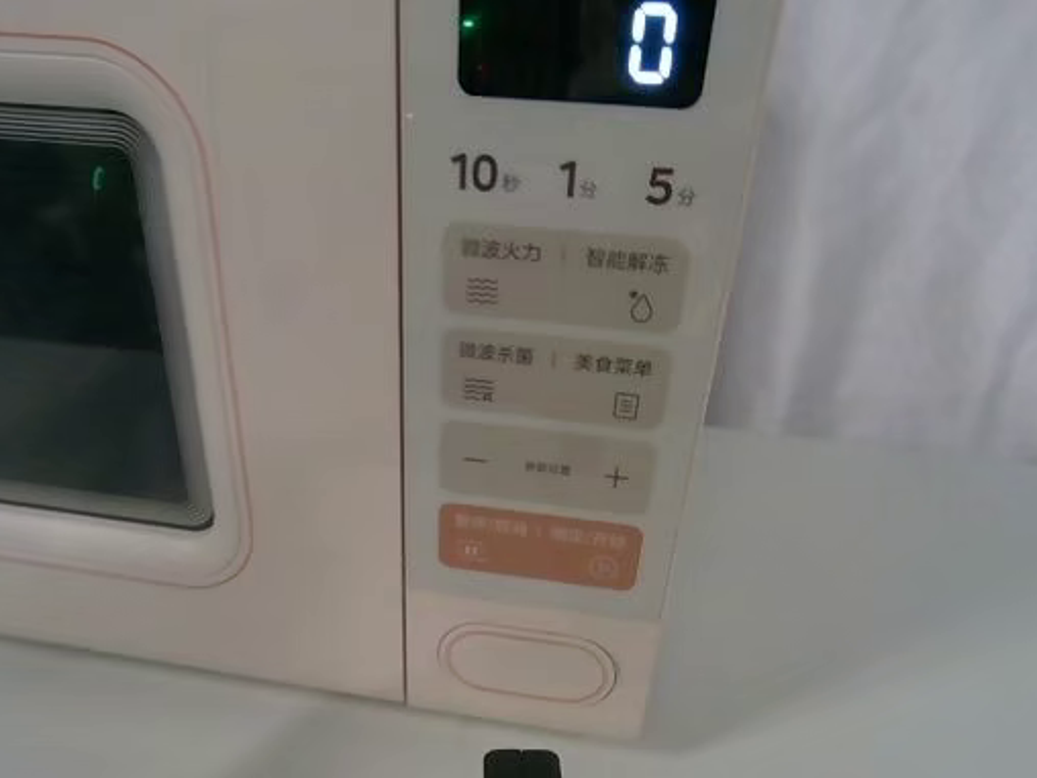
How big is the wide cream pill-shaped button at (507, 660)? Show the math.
Physical span: about 5.7 cm
Opposite edges: (439, 651), (614, 676)
Span in pixels = sqrt((614 - 439)^2 + (676 - 651)^2) = 177 px
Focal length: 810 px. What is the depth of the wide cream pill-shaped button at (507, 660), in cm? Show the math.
Distance = focal length * physical span / span in pixels = 810 * 5.7 / 177 = 26.1 cm
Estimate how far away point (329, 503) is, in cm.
24.1
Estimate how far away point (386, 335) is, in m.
0.210
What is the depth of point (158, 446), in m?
0.248
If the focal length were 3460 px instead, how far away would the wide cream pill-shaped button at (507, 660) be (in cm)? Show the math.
Distance = focal length * physical span / span in pixels = 3460 * 5.7 / 177 = 111.4 cm
